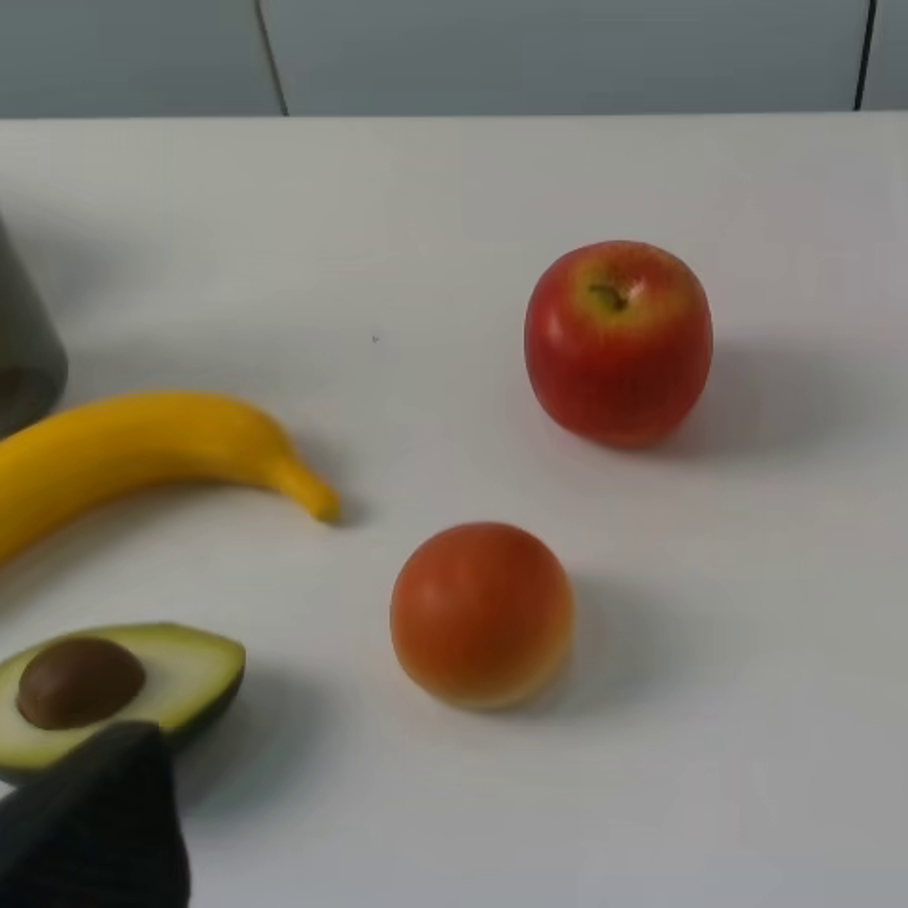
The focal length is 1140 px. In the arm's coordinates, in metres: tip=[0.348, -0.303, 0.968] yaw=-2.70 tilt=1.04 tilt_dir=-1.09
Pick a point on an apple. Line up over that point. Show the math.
Apple: at (617, 322)
Going straight down, the gripper lands: below the image
Offset right in the image ≈ -0.003 m
Offset up in the image ≈ 0.265 m
Image right, in the arm's axes = (cos(yaw), sin(yaw)) = (cos(-2.70), sin(-2.70)) = (-0.904, -0.427)
Image up, in the arm's axes = (-sin(yaw), cos(yaw)) = (0.427, -0.904)
Move = offset right * image right + offset up * image up = -0.003 * (-0.904, -0.427) + 0.265 * (0.427, -0.904) = (0.116, -0.238) m
New position = tip + move = (0.348, -0.303) + (0.116, -0.238) = (0.464, -0.541) m
Distance to move = sqrt(0.116^2 + (-0.238)^2) = 0.265 m
Lined up before the move (within 0.02 m)? 0.265 >= 0.02, so no
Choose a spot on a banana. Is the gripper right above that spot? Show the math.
Banana: at (97, 453)
Going straight down, the gripper lands: below the image
Offset right in the image ≈ -0.213 m
Offset up in the image ≈ 0.232 m
Image right, in the arm's axes = (cos(yaw), sin(yaw)) = (cos(-2.70), sin(-2.70)) = (-0.904, -0.427)
Image up, in the arm's axes = (-sin(yaw), cos(yaw)) = (0.427, -0.904)
Move = offset right * image right + offset up * image up = -0.213 * (-0.904, -0.427) + 0.232 * (0.427, -0.904) = (0.292, -0.119) m
New position = tip + move = (0.348, -0.303) + (0.292, -0.119) = (0.640, -0.422) m
Distance to move = sqrt(0.292^2 + (-0.119)^2) = 0.315 m
Lined up (within 0.02 m)? 0.315 >= 0.02, so no
